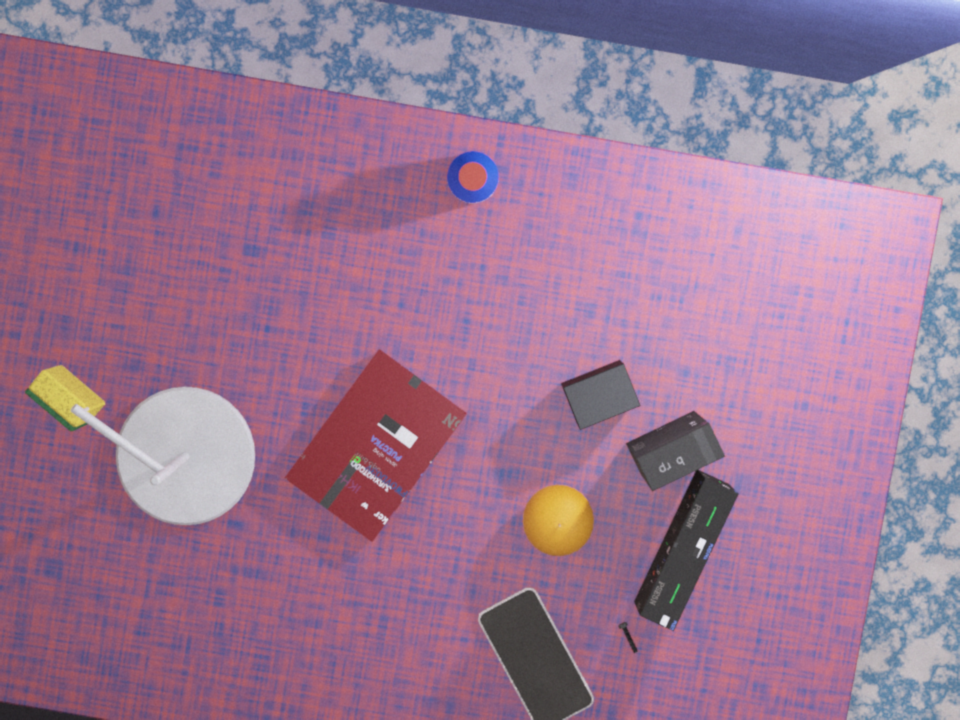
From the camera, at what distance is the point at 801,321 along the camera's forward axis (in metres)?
2.588

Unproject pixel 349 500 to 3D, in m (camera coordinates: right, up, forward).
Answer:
(-0.145, -0.156, 2.571)

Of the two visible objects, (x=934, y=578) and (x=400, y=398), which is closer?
(x=400, y=398)

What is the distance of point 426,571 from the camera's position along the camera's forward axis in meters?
2.603

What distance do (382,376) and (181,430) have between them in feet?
0.764

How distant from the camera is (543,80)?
348.8 centimetres

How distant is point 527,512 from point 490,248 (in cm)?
29.7

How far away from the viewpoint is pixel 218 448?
101.58 inches

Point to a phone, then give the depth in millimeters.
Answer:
[535,657], 2601 millimeters

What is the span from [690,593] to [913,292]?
0.424 metres

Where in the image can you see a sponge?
[63,396]

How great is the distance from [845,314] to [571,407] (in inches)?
13.10

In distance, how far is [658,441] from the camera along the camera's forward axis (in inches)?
97.39

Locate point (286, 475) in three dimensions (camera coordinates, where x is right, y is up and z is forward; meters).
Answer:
(-0.215, -0.128, 2.569)

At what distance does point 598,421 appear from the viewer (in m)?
2.519

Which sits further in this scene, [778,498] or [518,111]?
[518,111]

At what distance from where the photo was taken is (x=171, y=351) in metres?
2.588

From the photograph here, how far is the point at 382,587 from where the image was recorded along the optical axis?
2604mm
